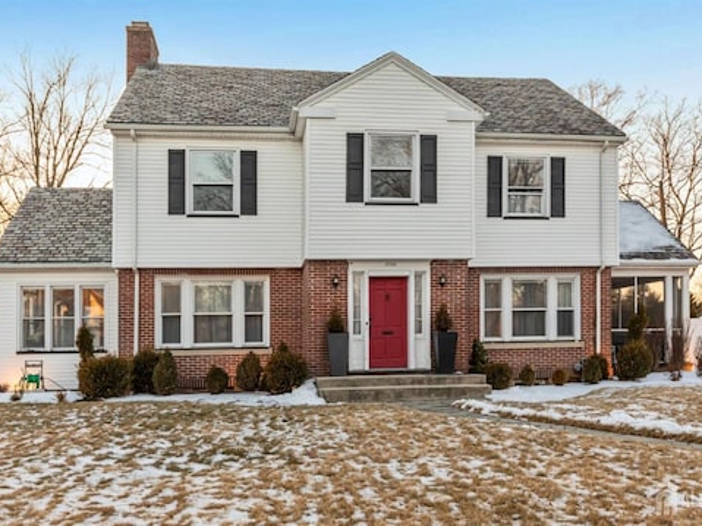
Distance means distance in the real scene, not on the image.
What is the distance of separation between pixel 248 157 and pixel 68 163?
57.0 ft

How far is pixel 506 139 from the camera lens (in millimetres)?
14791

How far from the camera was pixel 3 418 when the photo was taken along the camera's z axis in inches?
425

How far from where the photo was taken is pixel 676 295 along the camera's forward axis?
16741 millimetres

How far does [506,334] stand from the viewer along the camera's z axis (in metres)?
15.2

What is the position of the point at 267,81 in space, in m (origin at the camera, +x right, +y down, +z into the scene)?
(-2.26, -4.92, 17.15)

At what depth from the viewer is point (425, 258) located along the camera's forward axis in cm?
1382

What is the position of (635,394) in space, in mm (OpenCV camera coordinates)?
(5582, 2591, 12571)

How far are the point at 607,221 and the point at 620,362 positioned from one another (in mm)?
3323

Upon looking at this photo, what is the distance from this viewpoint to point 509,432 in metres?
8.87

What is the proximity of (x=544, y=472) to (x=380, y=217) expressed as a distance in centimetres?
769

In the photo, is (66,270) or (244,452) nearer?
(244,452)

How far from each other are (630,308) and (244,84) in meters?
12.0

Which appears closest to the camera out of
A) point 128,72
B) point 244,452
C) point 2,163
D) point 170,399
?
point 244,452

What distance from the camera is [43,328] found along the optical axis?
1496 cm

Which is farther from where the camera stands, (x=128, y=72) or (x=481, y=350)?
(x=128, y=72)

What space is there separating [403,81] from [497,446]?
850cm

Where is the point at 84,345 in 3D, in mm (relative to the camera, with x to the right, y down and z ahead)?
(-6035, 1855, 14277)

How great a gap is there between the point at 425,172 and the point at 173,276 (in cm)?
610

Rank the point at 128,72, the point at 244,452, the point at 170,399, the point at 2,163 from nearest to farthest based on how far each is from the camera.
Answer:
the point at 244,452, the point at 170,399, the point at 128,72, the point at 2,163

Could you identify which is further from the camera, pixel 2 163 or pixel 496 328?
pixel 2 163

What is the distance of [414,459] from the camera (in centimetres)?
755

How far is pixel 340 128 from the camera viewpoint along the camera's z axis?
13.6 meters
